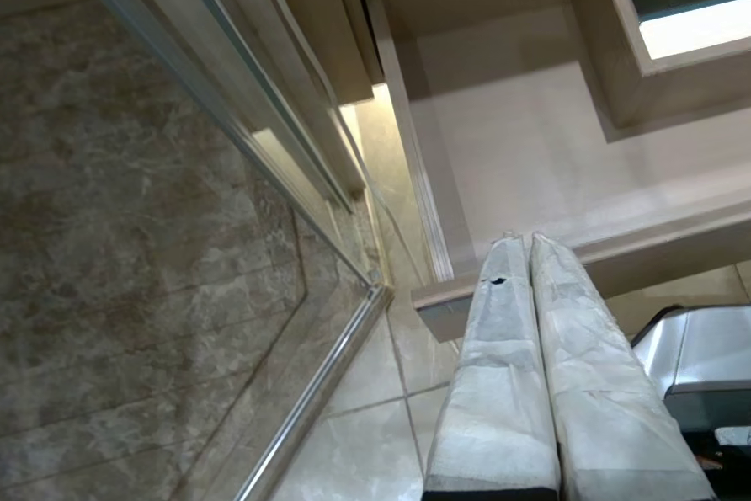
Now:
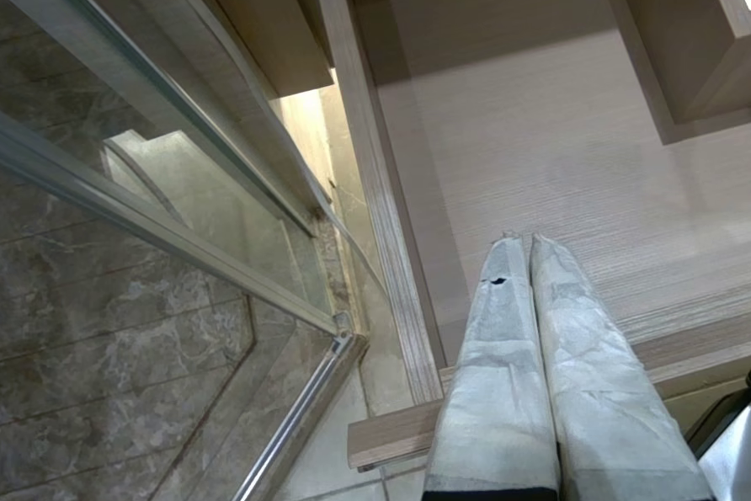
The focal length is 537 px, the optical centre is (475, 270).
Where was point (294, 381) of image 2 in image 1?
[338, 321]
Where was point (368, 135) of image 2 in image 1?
[413, 134]
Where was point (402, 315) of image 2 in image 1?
[436, 240]
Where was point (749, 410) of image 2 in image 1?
[663, 321]
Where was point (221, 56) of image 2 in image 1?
[312, 83]
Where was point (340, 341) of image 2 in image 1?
[374, 290]
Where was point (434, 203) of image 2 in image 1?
[449, 182]
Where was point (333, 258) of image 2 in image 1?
[367, 230]
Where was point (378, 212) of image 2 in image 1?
[421, 181]
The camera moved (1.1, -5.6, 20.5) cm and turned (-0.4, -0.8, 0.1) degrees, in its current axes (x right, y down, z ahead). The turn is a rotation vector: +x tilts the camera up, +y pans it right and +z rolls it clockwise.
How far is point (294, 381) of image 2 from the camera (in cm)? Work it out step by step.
Same point in image 1: (338, 321)
Lens distortion: small
With the camera's turn undone = (338, 321) rotated by (0.4, 0.8, -0.1) degrees = (346, 317)
Shift in y = 317 - 381 = -64 px
Pixels from centre = 317 - 270 = 47 px
Depth = (focal length * move down - pixels from centre * move ahead) / shift = (537 * (-5.6) - 47 * 20.5) / (-64) = (-3007.2 - 963.5) / (-64) = -3970.7 / (-64) = 62.0 cm
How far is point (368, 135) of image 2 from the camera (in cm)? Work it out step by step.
Same point in image 1: (413, 134)
Lens distortion: small
With the camera's turn undone = (413, 134) rotated by (0.4, 0.8, -0.1) degrees = (420, 130)
Shift in x = 420 - 368 = 52 px
Pixels from centre = 420 - 475 = -55 px
Depth = (focal length * move right - pixels from centre * move ahead) / shift = (537 * 1.1 - (-55) * 20.5) / 52 = (590.7 - (-1127.5)) / 52 = 1718.2 / 52 = 33.0 cm
